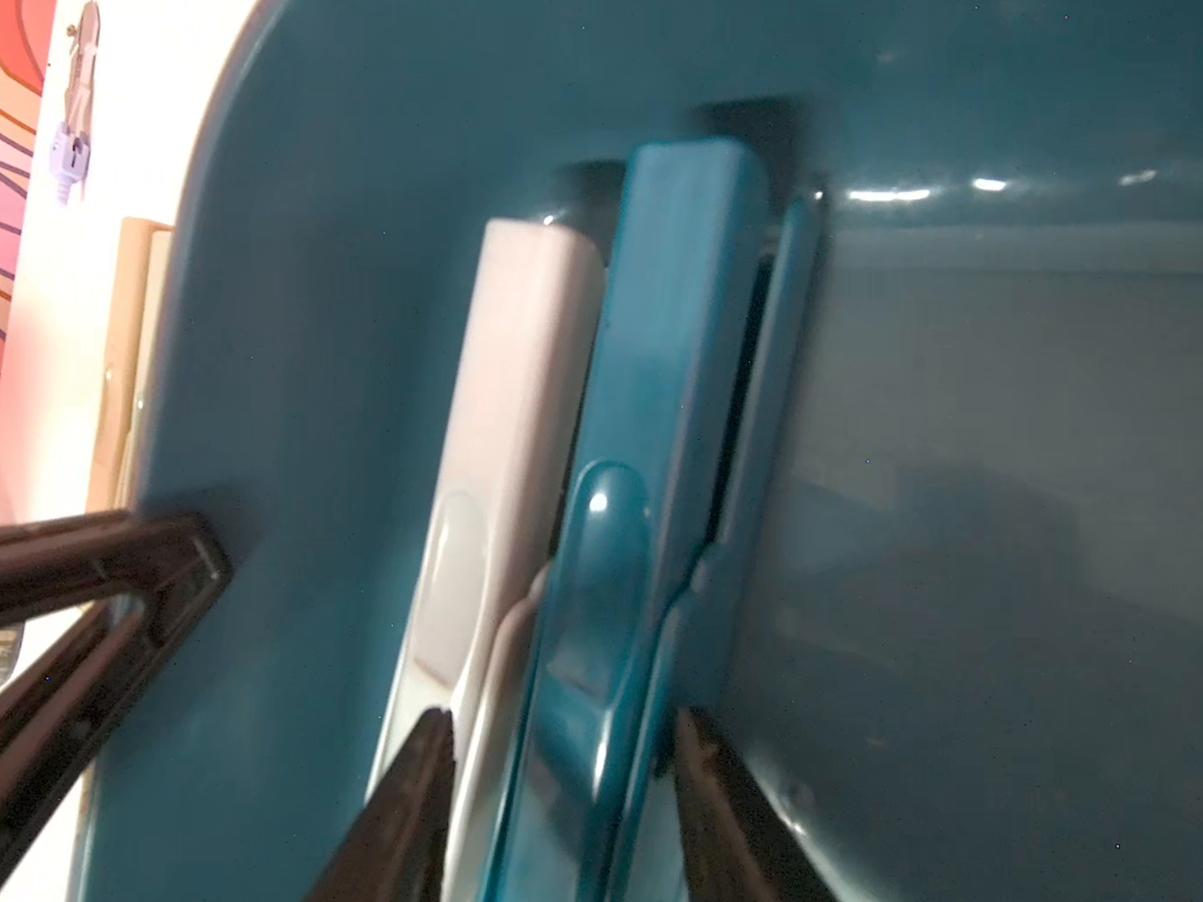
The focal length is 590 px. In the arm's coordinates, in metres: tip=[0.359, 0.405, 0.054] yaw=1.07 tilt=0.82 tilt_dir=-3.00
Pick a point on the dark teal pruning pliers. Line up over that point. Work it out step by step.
Dark teal pruning pliers: at (678, 334)
Where the gripper would land: (593, 727)
Offset right in the image: about 0.019 m
Offset up in the image: about 0.062 m
Image right, in the arm's axes = (cos(yaw), sin(yaw)) = (cos(1.07), sin(1.07)) = (0.480, 0.877)
Image up, in the arm's axes = (-sin(yaw), cos(yaw)) = (-0.877, 0.480)
Move = offset right * image right + offset up * image up = 0.019 * (0.480, 0.877) + 0.062 * (-0.877, 0.480) = (-0.045, 0.046) m
New position = tip + move = (0.359, 0.405) + (-0.045, 0.046) = (0.314, 0.451) m
Distance to move = sqrt((-0.045)^2 + 0.046^2) = 0.064 m
Lined up before the move (within 0.02 m)? 0.064 >= 0.02, so no
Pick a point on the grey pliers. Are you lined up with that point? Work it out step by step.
Grey pliers: at (531, 351)
Where the gripper would land: (593, 727)
Offset right in the image: about -0.010 m
Offset up in the image: about 0.063 m
Image right, in the arm's axes = (cos(yaw), sin(yaw)) = (cos(1.07), sin(1.07)) = (0.480, 0.877)
Image up, in the arm's axes = (-sin(yaw), cos(yaw)) = (-0.877, 0.480)
Move = offset right * image right + offset up * image up = -0.010 * (0.480, 0.877) + 0.063 * (-0.877, 0.480) = (-0.060, 0.021) m
New position = tip + move = (0.359, 0.405) + (-0.060, 0.021) = (0.299, 0.426) m
Distance to move = sqrt((-0.060)^2 + 0.021^2) = 0.064 m
Lined up (within 0.02 m)? 0.064 >= 0.02, so no
